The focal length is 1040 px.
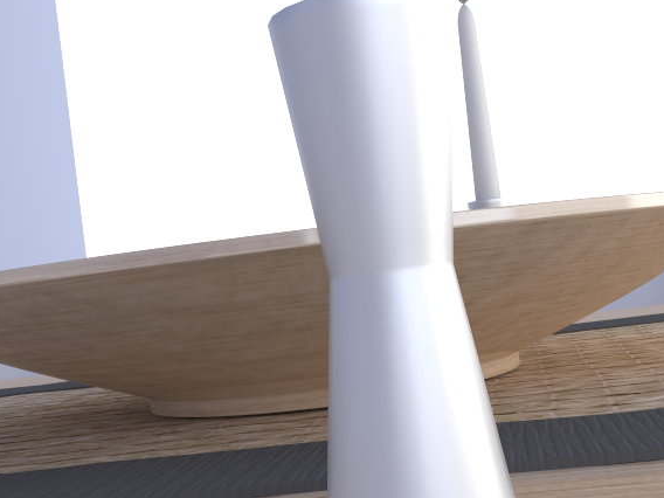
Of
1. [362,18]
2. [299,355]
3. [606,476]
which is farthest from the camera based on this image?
[299,355]

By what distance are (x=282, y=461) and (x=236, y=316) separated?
0.07m

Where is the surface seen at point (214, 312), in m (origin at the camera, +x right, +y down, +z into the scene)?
(-0.05, 0.03, 0.41)

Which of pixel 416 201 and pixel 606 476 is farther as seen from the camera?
pixel 606 476

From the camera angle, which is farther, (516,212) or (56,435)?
(56,435)

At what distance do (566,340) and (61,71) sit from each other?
2.90m

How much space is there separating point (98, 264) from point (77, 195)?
307cm

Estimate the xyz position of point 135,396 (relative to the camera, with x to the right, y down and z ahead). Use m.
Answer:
(-0.14, 0.10, 0.73)

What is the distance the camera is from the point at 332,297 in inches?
9.0

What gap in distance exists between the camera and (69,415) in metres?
0.65

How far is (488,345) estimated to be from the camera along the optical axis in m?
0.50

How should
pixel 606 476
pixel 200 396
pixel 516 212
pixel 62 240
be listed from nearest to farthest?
pixel 606 476 < pixel 516 212 < pixel 200 396 < pixel 62 240

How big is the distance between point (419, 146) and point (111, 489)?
0.64 ft

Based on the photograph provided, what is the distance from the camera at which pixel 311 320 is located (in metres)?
0.42

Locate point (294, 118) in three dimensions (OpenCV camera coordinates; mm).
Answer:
(-8, -29, 228)

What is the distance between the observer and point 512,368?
57 centimetres

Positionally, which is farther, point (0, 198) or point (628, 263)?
point (0, 198)

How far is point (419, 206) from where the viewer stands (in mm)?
219

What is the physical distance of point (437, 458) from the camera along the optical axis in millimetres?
213

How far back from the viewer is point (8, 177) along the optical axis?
2934mm

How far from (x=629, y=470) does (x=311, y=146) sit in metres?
0.14

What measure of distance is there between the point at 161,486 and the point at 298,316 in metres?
0.10

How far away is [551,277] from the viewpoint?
0.43m
